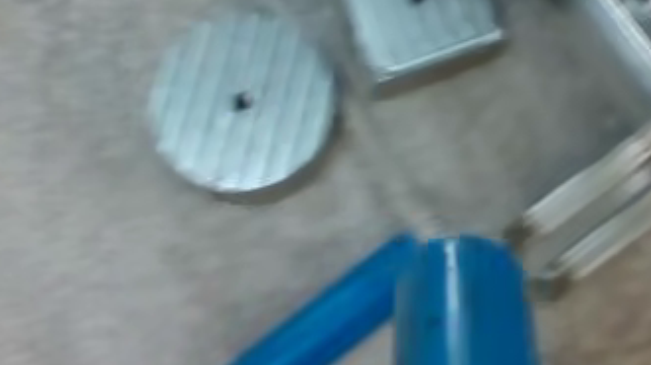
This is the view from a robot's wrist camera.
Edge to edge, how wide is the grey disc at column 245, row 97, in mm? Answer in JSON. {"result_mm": 50}
